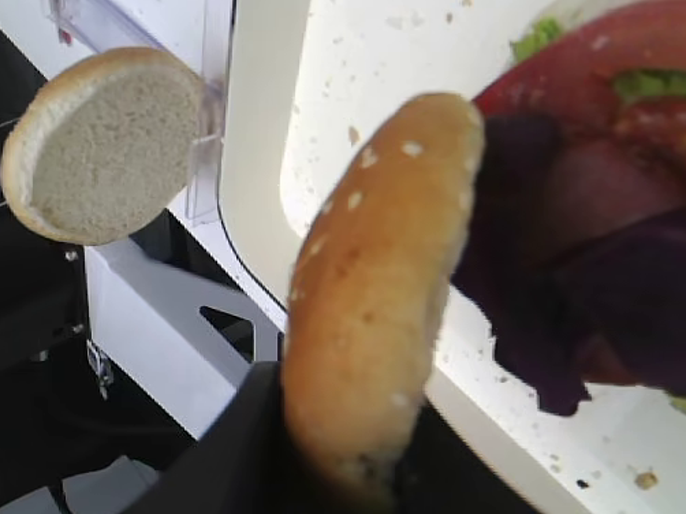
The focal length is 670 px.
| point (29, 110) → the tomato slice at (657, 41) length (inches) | 7.6 |
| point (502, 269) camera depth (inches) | 5.1 |
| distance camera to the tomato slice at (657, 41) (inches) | 4.7 |
